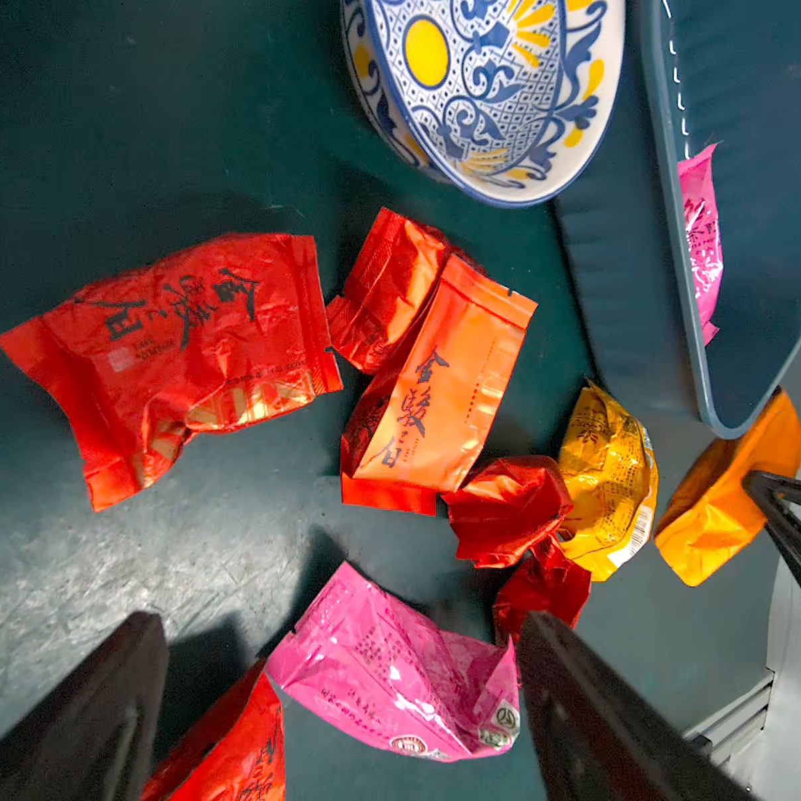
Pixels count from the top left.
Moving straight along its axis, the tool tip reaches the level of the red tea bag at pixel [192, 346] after 5.9 cm.
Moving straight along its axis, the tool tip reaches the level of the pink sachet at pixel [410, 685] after 4.8 cm.
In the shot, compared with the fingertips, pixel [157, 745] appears lower.
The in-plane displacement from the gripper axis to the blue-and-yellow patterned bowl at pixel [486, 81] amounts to 5.9 cm to the right and 11.1 cm up.
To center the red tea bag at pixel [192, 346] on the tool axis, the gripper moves 4.4 cm to the left and 4.0 cm up.
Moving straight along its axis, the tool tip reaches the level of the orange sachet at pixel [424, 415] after 8.9 cm.
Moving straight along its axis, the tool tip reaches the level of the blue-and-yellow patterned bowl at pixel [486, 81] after 16.0 cm.
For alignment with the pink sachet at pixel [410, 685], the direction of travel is right.
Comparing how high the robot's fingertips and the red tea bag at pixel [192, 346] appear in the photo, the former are lower.
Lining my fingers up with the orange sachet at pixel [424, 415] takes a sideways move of 3.0 cm to the right.
